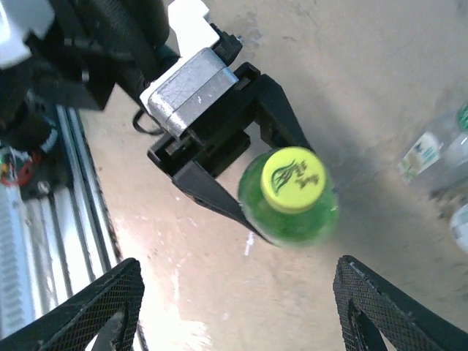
Lateral offset, tool tip to the green bottle @ [311, 219]? Answer in a sentence.
The left-right offset of the green bottle @ [311, 219] with respect to the end effector is 4.1 centimetres to the right.
how far forward along the tool axis is the green bottle @ [311, 219] relative to the finger tips
Answer in a sentence.
In the pointing direction, the distance still to close between the jaws and the green bottle @ [311, 219] is 6.1 centimetres.
